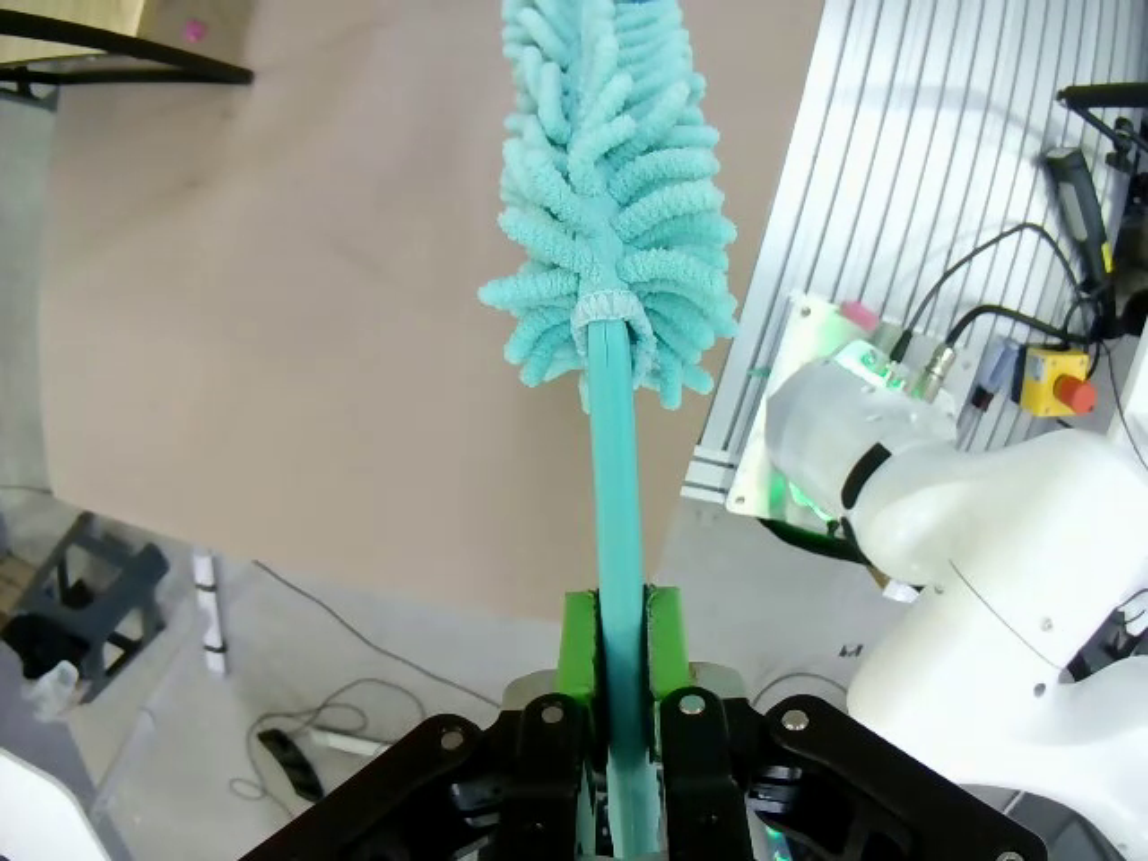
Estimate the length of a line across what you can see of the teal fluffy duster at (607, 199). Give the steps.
Real span: about 5.3 cm
Edges: (501, 191), (720, 208)
Span in the image = sqrt((720 - 501)^2 + (208 - 191)^2) = 220 px
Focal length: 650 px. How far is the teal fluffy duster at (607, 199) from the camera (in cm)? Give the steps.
Depth = focal length * real span / span in the image = 650 * 5.3 / 220 = 15.7 cm
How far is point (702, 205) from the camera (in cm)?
14.4
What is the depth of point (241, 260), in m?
0.433
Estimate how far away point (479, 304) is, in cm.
45.7
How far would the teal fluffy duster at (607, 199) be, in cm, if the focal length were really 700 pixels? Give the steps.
Depth = focal length * real span / span in the image = 700 * 5.3 / 220 = 16.9 cm
